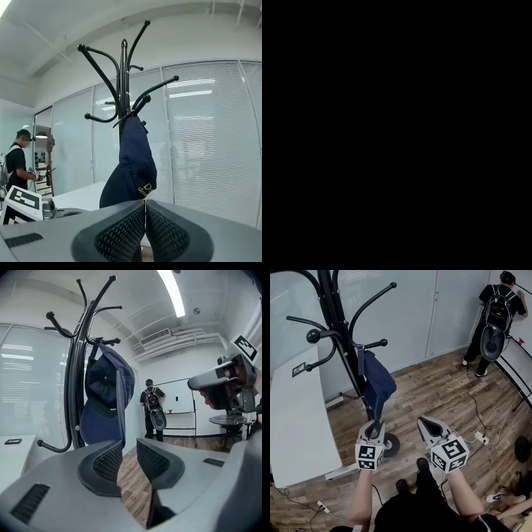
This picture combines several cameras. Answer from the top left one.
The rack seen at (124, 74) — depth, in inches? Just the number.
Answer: 16.5
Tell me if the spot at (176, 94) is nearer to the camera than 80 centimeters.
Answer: No.
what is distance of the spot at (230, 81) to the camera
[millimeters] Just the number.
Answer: 1095
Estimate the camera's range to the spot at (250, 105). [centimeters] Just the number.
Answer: 96.1
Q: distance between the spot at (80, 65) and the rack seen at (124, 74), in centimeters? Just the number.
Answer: 234.0
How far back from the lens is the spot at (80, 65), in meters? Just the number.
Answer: 2.207
